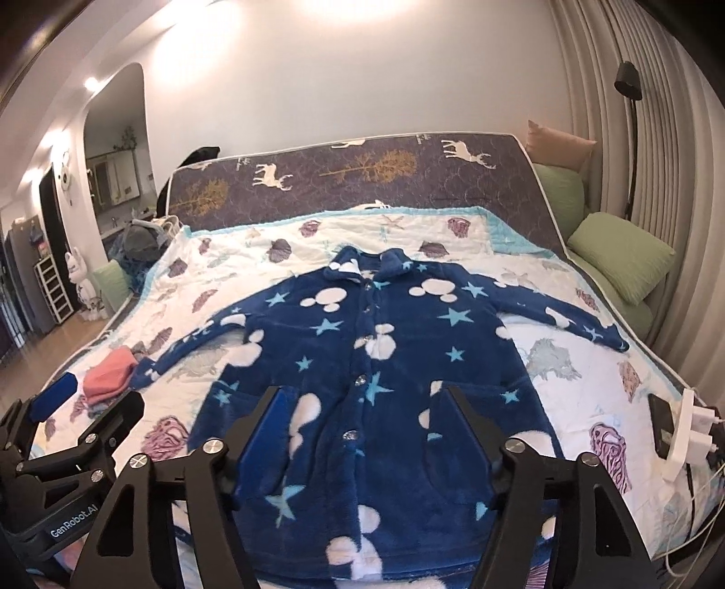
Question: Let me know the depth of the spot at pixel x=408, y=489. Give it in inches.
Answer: 8.1 in or so.

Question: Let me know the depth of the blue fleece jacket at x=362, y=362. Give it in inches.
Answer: 13.3 in or so.

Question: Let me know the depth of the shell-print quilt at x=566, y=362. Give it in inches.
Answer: 12.9 in or so.

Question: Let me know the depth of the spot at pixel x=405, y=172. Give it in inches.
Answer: 42.8 in or so.

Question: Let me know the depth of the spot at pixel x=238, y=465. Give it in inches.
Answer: 2.6 in or so.

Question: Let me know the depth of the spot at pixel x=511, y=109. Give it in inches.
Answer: 40.0 in or so.

